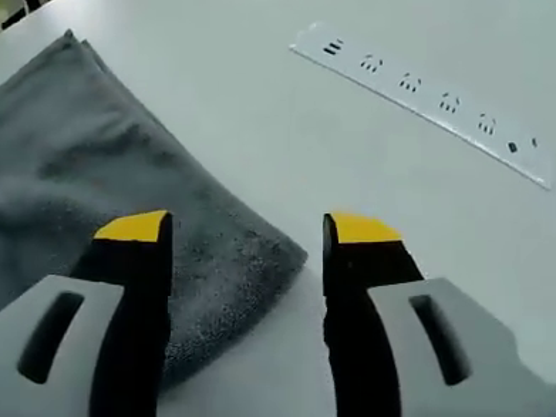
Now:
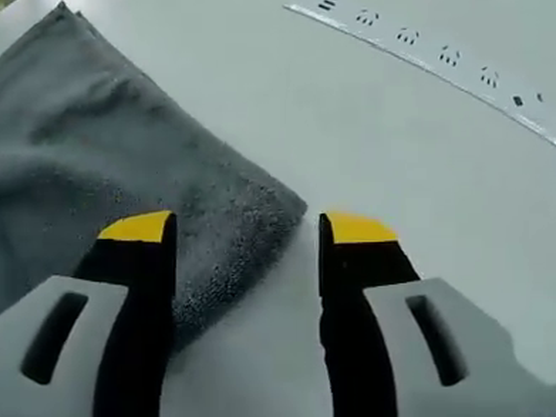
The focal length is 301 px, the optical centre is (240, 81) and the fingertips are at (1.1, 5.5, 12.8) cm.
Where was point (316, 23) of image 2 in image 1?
[319, 67]
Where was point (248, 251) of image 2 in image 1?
[254, 295]
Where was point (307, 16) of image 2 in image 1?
[311, 60]
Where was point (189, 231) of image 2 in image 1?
[199, 274]
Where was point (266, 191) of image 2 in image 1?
[272, 244]
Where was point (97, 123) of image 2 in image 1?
[106, 162]
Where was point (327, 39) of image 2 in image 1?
[329, 84]
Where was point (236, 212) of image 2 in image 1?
[243, 261]
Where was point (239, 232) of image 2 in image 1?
[245, 279]
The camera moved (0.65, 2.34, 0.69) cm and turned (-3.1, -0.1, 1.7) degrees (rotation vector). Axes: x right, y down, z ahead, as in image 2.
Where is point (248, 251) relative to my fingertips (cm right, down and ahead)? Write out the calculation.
In image 1: (254, 295)
Lens distortion: too large to triangulate
Depth by eye ≈ 13.4 cm
Right of the camera ≈ 0.4 cm
Down from the camera ≈ 8.5 cm
Offset = (right, down, depth) - fingertips = (0.4, 8.5, 13.4) - (1.1, 5.5, 12.8) = (-0.7, 3.0, 0.6) cm
If I closed now, would that point be between the fingertips? no
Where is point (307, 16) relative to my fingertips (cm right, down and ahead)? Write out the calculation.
In image 1: (311, 60)
Lens distortion: too large to triangulate
Depth by eye ≈ 27.0 cm
Right of the camera ≈ 6.3 cm
Down from the camera ≈ -6.0 cm
Offset = (right, down, depth) - fingertips = (6.3, -6.0, 27.0) - (1.1, 5.5, 12.8) = (5.2, -11.5, 14.2) cm
If I closed now, would that point be between the fingertips? no
